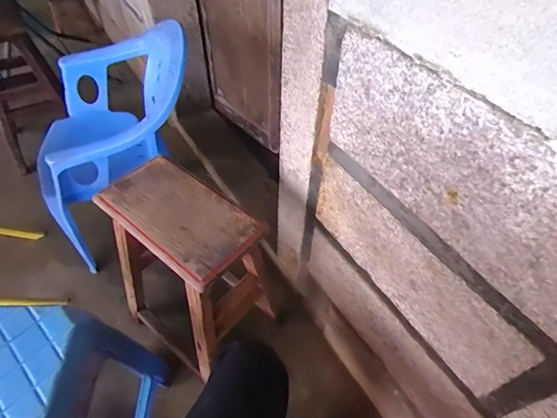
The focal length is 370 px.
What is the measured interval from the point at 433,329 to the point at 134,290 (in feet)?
2.429

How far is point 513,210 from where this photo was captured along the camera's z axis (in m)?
0.391

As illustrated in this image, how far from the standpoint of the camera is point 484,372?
0.540 meters

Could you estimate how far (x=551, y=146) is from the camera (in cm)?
33.2

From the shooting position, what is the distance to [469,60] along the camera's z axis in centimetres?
36.5

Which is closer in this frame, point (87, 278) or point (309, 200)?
point (309, 200)

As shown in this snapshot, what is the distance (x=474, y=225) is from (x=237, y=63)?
51.10 inches

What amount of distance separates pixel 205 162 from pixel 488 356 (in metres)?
1.232

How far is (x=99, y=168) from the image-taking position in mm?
912

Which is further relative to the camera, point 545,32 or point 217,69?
point 217,69

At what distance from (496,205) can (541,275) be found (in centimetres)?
8.6

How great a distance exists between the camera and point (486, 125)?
1.235ft

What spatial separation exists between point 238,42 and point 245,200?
0.608 metres

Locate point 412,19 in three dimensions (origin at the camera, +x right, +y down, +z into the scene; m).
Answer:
(0.146, -0.206, 0.403)

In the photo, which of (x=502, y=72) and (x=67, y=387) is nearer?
(x=502, y=72)

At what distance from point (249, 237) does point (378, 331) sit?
361 millimetres

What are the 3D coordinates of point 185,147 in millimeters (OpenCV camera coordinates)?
(-421, -280, 1682)

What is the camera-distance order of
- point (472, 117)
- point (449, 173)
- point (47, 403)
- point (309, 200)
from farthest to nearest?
point (309, 200), point (47, 403), point (449, 173), point (472, 117)

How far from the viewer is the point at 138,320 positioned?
107.1 cm

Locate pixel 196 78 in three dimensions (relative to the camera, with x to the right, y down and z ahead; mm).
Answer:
(-346, -553, 1566)

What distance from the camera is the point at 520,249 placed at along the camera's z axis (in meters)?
0.402

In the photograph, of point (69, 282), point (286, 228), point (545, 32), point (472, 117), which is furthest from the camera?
point (69, 282)

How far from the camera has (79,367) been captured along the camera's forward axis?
604mm
